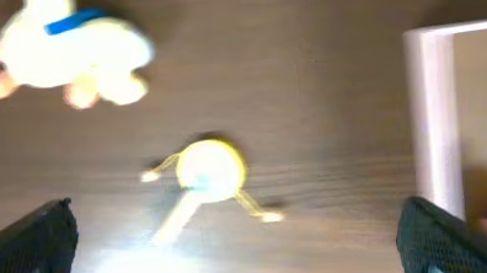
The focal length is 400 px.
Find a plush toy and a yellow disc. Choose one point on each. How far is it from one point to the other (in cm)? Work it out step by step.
Plush toy: at (68, 47), depth ≈ 30.3 cm
Yellow disc: at (209, 169), depth ≈ 32.4 cm
Difference in the image plane ≈ 14.4 cm
Depth difference = 32.4 - 30.3 = 2.1 cm
Total distance = √(difference in the image plane² + depth difference²) = √(14.4² + 2.1²) = 14.6 cm
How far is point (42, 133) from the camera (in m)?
0.39
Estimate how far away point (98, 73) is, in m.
0.30
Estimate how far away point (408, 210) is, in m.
0.09
